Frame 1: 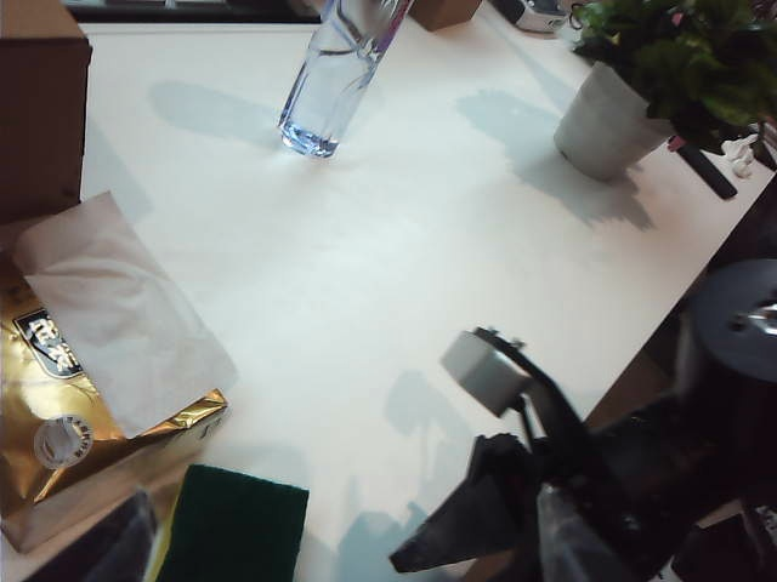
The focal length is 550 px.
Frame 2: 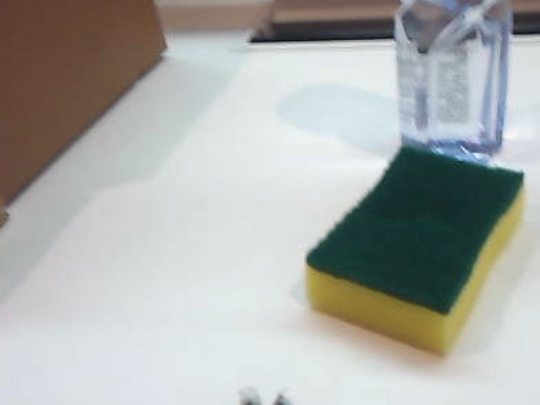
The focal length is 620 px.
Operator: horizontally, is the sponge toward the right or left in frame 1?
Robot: left
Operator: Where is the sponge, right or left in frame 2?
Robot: right
